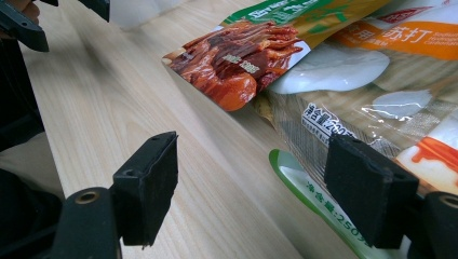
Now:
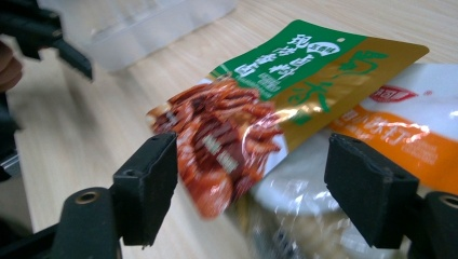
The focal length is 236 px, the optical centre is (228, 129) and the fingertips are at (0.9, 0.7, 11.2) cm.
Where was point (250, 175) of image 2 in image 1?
[274, 71]
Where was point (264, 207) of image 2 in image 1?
[290, 92]
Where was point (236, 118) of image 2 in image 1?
[254, 39]
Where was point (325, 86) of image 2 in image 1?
[342, 8]
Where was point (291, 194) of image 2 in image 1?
[317, 77]
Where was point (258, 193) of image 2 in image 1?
[284, 84]
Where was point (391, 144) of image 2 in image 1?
[413, 42]
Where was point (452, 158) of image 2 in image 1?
out of view
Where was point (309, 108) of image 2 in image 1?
[327, 22]
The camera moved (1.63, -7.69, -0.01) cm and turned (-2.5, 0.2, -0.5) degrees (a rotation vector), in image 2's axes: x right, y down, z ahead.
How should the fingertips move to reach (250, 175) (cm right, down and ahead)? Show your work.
Same point in image 1: (274, 71)
Lens distortion: small
Without the rotation = (274, 71) rotated by (2.5, -0.2, 0.5) degrees = (274, 60)
Disparity in y = 60 - 175 = -115 px
Pixels from centre = 60 - 129 = -69 px
Depth = (focal length * move down - pixels from centre * move ahead) / disparity = (236 * (-7.69) - (-69) * (-0.01)) / (-115) = (-1814.84 - 0.69) / (-115) = -1815.53 / (-115) = 15.8 cm
Right of the camera = (x - centre x) * depth / focal length = (250 - 228) * 15.8 / 236 = 1.5 cm
Down from the camera = (y - centre y) * depth / focal length = (175 - 129) * 15.8 / 236 = 3.1 cm
Offset = (right, down, depth) - fingertips = (1.5, 3.1, 15.8) - (0.9, 0.7, 11.2) = (0.6, 2.4, 4.6) cm
Between the fingers? no
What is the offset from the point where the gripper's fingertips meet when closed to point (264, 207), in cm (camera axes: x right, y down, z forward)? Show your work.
Same point in image 1: (290, 92)
Lens distortion: small
Without the rotation = (290, 92) rotated by (2.5, -0.2, 0.5) degrees = (290, 82)
Disparity in y = 82 - 207 = -125 px
Pixels from centre = 82 - 129 = -47 px
Depth = (focal length * move down - pixels from centre * move ahead) / disparity = (236 * (-7.69) - (-47) * (-0.01)) / (-125) = (-1814.84 - 0.47) / (-125) = -1815.31 / (-125) = 14.5 cm
Right of the camera = (x - centre x) * depth / focal length = (264 - 228) * 14.5 / 236 = 2.2 cm
Down from the camera = (y - centre y) * depth / focal length = (207 - 129) * 14.5 / 236 = 4.8 cm
Offset = (right, down, depth) - fingertips = (2.2, 4.8, 14.5) - (0.9, 0.7, 11.2) = (1.3, 4.1, 3.3) cm
Between the fingers? no
